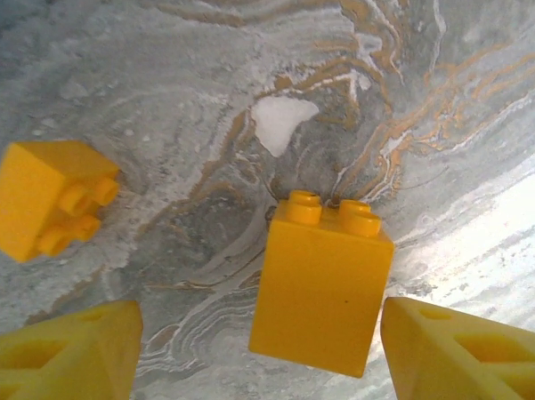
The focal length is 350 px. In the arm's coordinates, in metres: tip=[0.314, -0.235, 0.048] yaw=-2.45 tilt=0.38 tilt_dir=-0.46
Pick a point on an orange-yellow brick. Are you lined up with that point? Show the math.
Orange-yellow brick: at (328, 255)
Going straight down, the gripper lands at: (259, 316)
Gap right in the picture ≈ 0.018 m
Gap up in the picture ≈ 0.017 m
Picture right, in the arm's axes = (cos(yaw), sin(yaw)) = (cos(-2.45), sin(-2.45)) = (-0.770, -0.638)
Picture up, in the arm's axes = (-sin(yaw), cos(yaw)) = (0.638, -0.770)
Move = gap right × picture right + gap up × picture up = 0.018 × (-0.770, -0.638) + 0.017 × (0.638, -0.770) = (-0.003, -0.025) m
New position = tip + move = (0.314, -0.235) + (-0.003, -0.025) = (0.311, -0.260) m
Distance to move = √((-0.003)² + (-0.025)²) = 0.025 m
Lined up (within 0.02 m)? 0.025 ≥ 0.02, so no
